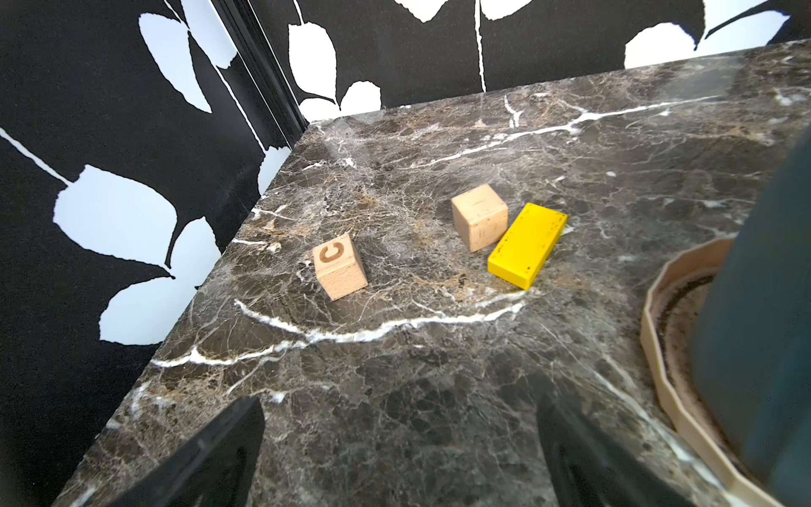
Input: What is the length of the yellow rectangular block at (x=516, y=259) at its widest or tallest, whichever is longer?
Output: Probably 2.3 inches.
